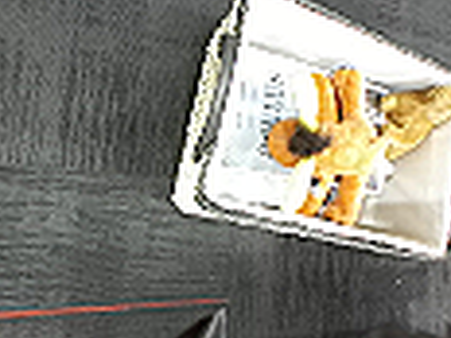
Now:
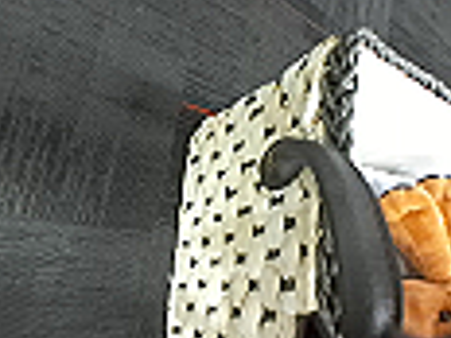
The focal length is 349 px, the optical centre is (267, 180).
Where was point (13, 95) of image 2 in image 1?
[75, 49]
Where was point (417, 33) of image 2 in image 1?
out of view
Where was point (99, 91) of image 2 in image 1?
[156, 33]
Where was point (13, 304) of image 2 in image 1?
[110, 259]
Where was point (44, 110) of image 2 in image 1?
[106, 61]
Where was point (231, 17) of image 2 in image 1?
out of view
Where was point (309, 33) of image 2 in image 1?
out of view
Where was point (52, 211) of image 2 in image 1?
[130, 164]
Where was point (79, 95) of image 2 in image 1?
[138, 40]
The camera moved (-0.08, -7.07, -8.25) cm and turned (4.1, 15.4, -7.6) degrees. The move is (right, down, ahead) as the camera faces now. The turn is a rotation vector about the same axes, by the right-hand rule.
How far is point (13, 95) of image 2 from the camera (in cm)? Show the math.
Same point in image 1: (75, 49)
Lens distortion: small
Corrected for the turn = (75, 49) rotated by (-4.1, -15.4, 7.6) degrees = (-40, 18)
Disparity in y = 18 - 95 = -77 px
Pixels from centre = 18 - 180 = -162 px
Depth = (focal length * move down - pixels from centre * move ahead) / disparity = (349 * (-7.07) - (-162) * (-8.25)) / (-77) = (-2467.43 - 1336.5) / (-77) = -3803.93 / (-77) = 49.4 cm
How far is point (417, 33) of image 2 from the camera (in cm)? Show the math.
Same point in image 1: out of view, so can't triangulate
Depth: about 124.5 cm
